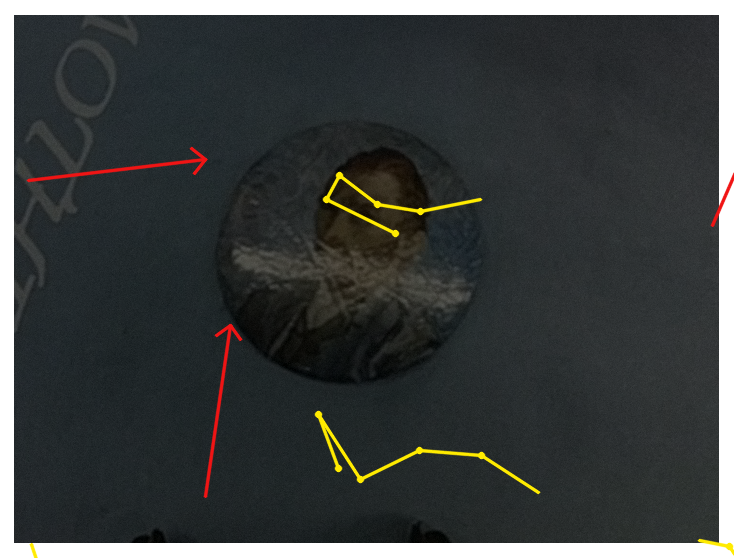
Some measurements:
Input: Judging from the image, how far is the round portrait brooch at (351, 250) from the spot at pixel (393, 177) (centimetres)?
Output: 1.5cm
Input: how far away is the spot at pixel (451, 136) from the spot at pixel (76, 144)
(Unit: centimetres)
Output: 6.8cm
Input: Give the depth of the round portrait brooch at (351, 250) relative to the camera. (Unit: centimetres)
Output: 10.7cm
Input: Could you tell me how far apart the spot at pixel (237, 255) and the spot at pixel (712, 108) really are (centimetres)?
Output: 9.6cm
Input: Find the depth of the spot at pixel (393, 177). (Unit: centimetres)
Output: 10.9cm
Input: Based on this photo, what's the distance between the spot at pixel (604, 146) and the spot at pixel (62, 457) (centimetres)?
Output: 11.0cm
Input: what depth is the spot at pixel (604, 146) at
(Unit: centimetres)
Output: 11.2cm
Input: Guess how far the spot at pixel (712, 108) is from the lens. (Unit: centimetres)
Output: 11.5cm
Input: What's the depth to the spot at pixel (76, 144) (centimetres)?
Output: 10.9cm
